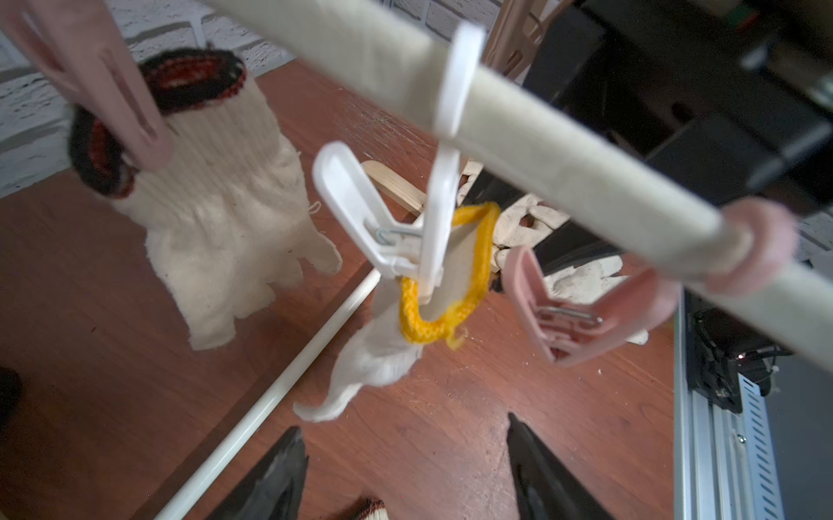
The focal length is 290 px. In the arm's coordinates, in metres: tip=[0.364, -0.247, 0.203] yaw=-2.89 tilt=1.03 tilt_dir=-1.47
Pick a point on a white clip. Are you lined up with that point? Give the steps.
White clip: at (357, 206)
Spot straight below the gripper: (359, 447)
Offset right in the image ≈ -0.025 m
Offset up in the image ≈ 0.052 m
Image right, in the arm's axes = (cos(yaw), sin(yaw)) = (cos(-2.89), sin(-2.89)) = (-0.969, -0.249)
Image up, in the arm's axes = (-sin(yaw), cos(yaw)) = (0.249, -0.969)
Move = offset right * image right + offset up * image up = -0.025 * (-0.969, -0.249) + 0.052 * (0.249, -0.969) = (0.037, -0.044) m
Target = tip + move = (0.364, -0.247) + (0.037, -0.044) = (0.401, -0.291) m
Length of the move = sqrt(0.037^2 + (-0.044)^2) = 0.057 m
Lined up (within 0.02 m)? 0.057 >= 0.02, so no
